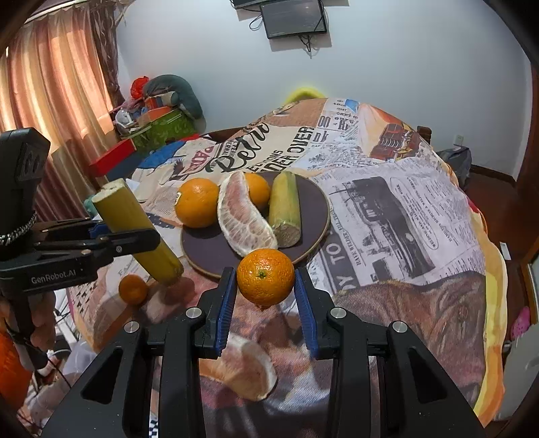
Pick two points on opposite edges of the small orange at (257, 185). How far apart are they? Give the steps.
Real size ≈ 4.8 cm
Edges: (255, 173), (263, 208)
Size in pixels = √((263 - 255)² + (208 - 173)²) = 36 px
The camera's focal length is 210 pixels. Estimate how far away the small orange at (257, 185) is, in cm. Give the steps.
Depth = focal length × real size / size in pixels = 210 × 4.8 / 36 = 28.0 cm
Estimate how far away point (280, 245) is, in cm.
22.5
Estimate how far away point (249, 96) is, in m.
1.373
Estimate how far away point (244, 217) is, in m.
0.222
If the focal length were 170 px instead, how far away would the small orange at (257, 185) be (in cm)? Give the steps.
Depth = focal length × real size / size in pixels = 170 × 4.8 / 36 = 22.7 cm
